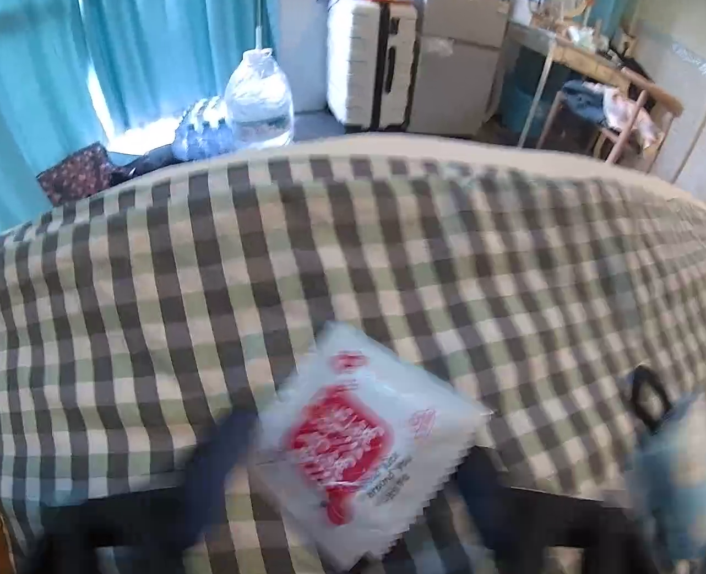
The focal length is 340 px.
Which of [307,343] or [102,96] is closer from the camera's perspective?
[307,343]

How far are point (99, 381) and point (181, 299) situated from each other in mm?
44

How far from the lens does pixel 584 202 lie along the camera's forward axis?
5.65 inches

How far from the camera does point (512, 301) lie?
0.13 m

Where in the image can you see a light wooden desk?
[595, 67]

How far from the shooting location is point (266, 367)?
0.11 m

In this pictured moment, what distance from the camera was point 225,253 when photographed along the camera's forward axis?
11.8 cm

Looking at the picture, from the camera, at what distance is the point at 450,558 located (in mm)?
77

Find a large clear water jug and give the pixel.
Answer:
(259,100)

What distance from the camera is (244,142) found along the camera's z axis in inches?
44.63

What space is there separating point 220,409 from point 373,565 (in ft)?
0.23

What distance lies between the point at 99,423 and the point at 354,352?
94 millimetres

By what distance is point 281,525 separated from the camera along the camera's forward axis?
0.08 m

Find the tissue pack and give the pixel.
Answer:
[683, 480]

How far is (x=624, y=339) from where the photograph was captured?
0.426 feet

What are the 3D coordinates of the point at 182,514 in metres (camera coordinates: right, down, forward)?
(-0.039, 0.050, 0.056)

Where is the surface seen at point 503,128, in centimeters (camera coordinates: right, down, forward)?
(87.4, -94.8, 169.2)

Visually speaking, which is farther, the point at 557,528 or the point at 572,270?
the point at 572,270

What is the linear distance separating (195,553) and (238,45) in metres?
1.80

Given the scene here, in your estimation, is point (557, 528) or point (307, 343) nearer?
point (557, 528)

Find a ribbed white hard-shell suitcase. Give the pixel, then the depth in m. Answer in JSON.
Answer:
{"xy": [372, 61], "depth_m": 1.115}
